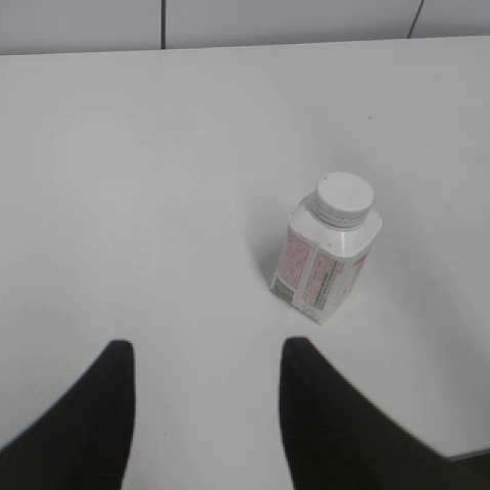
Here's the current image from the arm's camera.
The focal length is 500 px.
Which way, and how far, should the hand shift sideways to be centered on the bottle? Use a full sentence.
The left-right offset of the bottle with respect to the end effector is 81 mm right.
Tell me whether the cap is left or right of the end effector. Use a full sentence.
From the hand's current position, the cap is to the right.
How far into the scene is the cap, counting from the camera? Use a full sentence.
Relative to the camera, the cap sits at a depth of 323 mm.
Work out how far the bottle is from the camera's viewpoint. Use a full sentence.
The bottle has a depth from the camera of 341 mm.
